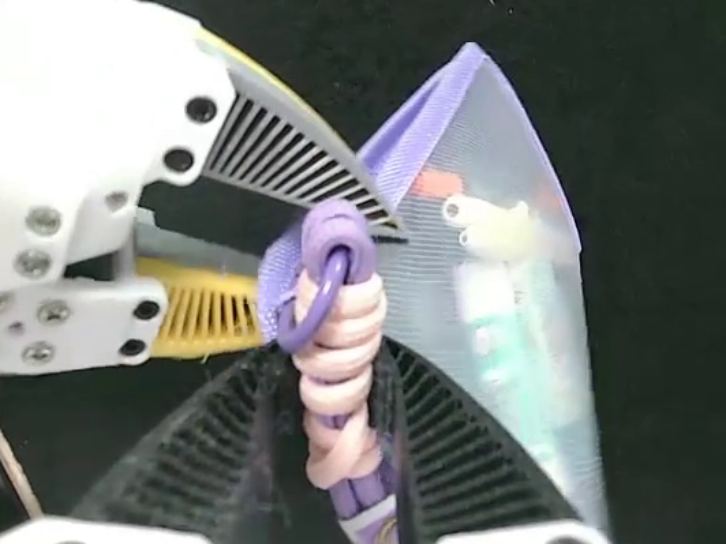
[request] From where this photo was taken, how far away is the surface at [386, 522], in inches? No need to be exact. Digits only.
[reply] 5
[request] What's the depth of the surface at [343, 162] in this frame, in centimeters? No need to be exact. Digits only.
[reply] 15
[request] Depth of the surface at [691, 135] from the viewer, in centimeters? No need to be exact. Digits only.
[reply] 34
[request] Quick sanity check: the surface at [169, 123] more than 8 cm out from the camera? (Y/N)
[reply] Y
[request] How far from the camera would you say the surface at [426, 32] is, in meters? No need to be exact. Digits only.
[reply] 0.33
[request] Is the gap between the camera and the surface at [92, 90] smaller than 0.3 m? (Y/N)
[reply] Y
